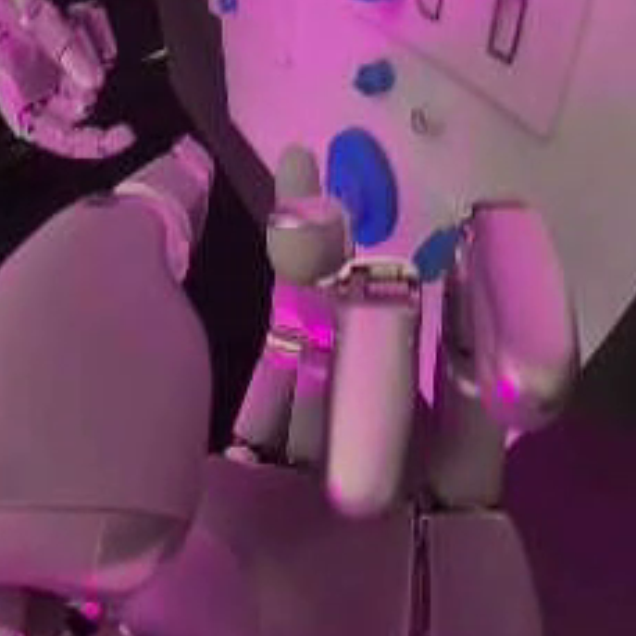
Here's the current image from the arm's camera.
(1) Seen from the camera, which is farther off, the spot at (273,129) or the spot at (334,23)?
Solution: spot at (273,129)
(2) What's the length of the vector from the spot at (426,159) to the spot at (487,120) in mm?
Solution: 44
(3) Tell me which of the spot at (465,26) and the spot at (426,159) sits nearer to the lens.
Solution: spot at (465,26)
